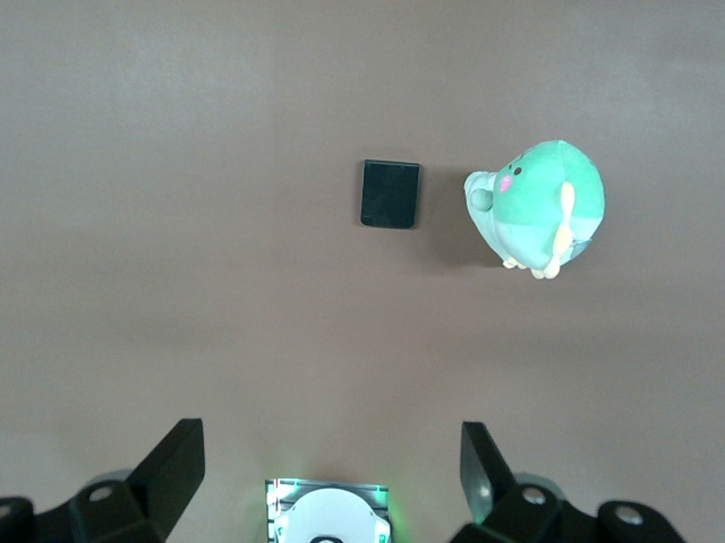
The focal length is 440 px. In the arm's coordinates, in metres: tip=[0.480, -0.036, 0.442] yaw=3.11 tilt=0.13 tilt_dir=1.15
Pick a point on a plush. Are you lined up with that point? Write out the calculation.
Plush: at (545, 205)
Where the gripper would land: (369, 241)
Error right in the picture ~ 0.168 m
Error up in the picture ~ 0.061 m
Picture right, in the arm's axes = (cos(yaw), sin(yaw)) = (cos(3.11), sin(3.11)) = (-1.000, 0.032)
Picture up, in the arm's axes = (-sin(yaw), cos(yaw)) = (-0.032, -1.000)
Move = error right * picture right + error up * picture up = 0.168 * (-1.000, 0.032) + 0.061 * (-0.032, -1.000) = (-0.170, -0.056) m
Goal = tip + move = (0.480, -0.036) + (-0.170, -0.056) = (0.310, -0.092) m
Distance to move = sqrt((-0.170)**2 + (-0.056)**2) = 0.179 m
Lined up (within 0.02 m)? 0.179 >= 0.02, so no
